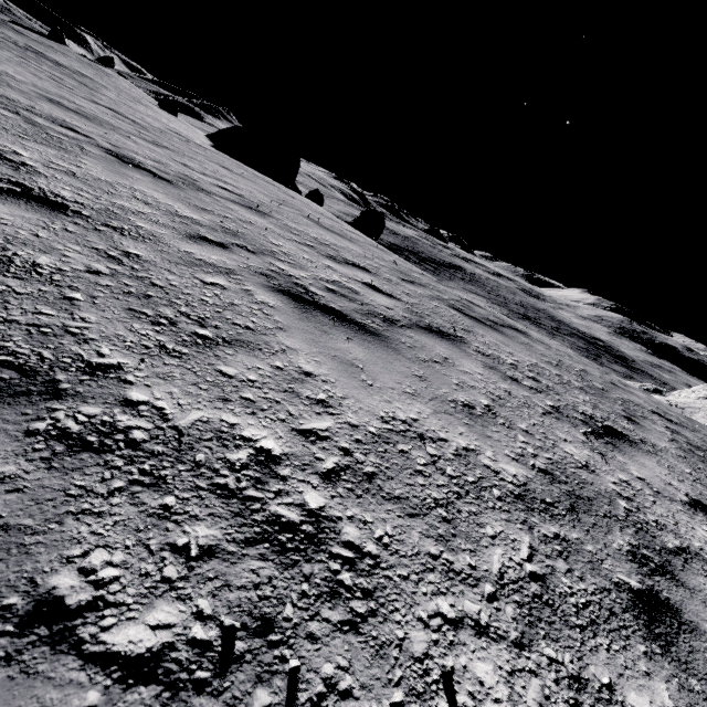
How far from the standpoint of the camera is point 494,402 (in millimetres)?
3062

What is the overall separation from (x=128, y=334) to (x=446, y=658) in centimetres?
182

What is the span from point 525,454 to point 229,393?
2.00m

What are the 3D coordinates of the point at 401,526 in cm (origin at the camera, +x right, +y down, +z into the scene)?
(19, 69, 141)

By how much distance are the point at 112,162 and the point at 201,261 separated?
3.09 m

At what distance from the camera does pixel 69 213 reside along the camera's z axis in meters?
2.65

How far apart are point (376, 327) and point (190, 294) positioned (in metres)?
1.70

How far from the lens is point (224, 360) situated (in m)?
1.87

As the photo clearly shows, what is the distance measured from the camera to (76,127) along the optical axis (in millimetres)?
5766

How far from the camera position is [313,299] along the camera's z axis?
11.0 ft

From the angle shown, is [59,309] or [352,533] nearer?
[352,533]

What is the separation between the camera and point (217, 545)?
1.04m

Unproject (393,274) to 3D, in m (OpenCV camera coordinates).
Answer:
(0.77, -1.52, 6.79)

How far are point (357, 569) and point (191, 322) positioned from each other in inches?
62.7

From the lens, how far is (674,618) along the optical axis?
1634 millimetres

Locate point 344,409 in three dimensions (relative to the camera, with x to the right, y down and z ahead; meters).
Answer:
(-0.05, 0.31, 1.96)

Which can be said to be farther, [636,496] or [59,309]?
[636,496]

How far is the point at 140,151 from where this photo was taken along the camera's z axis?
639 centimetres

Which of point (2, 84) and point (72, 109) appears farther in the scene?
point (72, 109)

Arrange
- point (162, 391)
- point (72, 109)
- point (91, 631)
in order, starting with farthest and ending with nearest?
1. point (72, 109)
2. point (162, 391)
3. point (91, 631)

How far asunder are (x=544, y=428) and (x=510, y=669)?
7.56 feet

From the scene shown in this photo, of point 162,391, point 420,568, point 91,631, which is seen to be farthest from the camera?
point 162,391

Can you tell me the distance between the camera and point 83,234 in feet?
8.03
